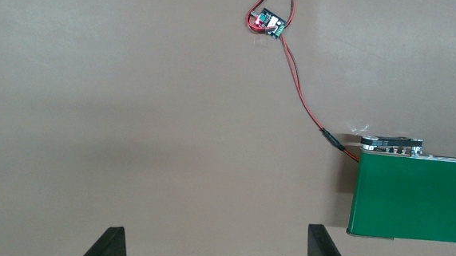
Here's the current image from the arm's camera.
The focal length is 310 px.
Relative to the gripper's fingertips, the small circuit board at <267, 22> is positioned 6.2 cm right, 19.3 cm up and 39.9 cm forward.
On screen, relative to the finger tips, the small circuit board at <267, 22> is higher.
